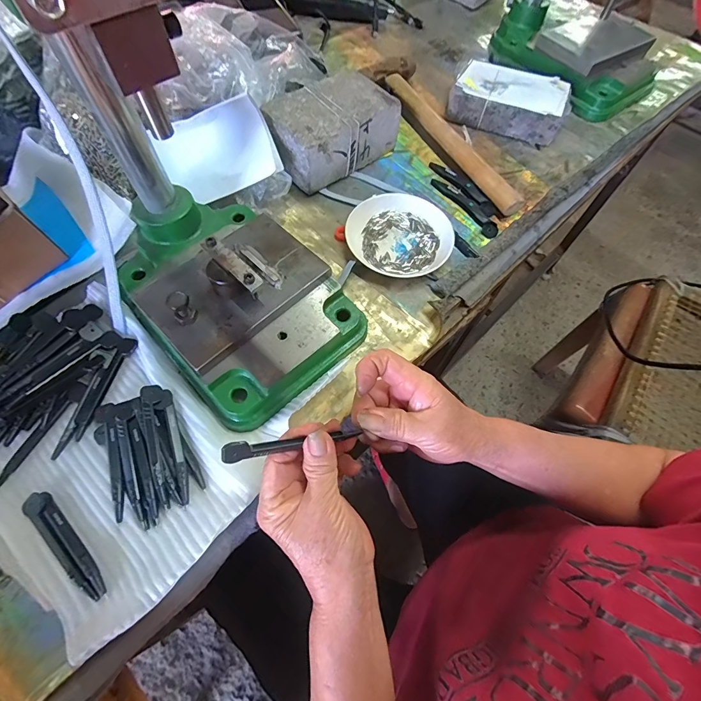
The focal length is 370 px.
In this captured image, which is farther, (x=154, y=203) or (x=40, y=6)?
(x=154, y=203)

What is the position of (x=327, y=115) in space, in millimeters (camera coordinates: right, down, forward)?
(-26, -271, 423)

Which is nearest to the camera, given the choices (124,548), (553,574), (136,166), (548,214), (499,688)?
(499,688)

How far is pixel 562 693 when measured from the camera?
0.189m

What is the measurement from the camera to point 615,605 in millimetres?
192

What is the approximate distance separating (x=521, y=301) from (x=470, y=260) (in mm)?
719

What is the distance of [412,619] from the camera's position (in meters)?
0.327

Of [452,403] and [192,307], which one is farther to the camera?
[192,307]

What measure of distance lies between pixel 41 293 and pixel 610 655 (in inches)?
19.77

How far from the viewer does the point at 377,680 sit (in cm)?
22.6

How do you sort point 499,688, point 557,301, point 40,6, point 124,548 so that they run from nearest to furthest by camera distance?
1. point 40,6
2. point 499,688
3. point 124,548
4. point 557,301

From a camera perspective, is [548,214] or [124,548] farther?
[548,214]

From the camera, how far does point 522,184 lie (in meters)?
0.470

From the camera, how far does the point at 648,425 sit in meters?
0.488

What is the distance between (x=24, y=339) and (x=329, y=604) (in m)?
0.349

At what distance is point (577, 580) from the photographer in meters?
0.225

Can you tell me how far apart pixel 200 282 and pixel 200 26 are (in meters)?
0.289

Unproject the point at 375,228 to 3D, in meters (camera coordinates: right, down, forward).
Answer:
(0.030, -0.143, 0.429)

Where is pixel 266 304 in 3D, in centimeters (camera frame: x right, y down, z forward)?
(-7.4, -4.0, 32.3)

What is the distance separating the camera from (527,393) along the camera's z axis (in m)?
0.908

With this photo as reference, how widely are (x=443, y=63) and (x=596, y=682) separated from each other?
75.0cm

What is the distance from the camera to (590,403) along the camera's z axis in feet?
1.646

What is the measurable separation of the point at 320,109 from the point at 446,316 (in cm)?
28.5
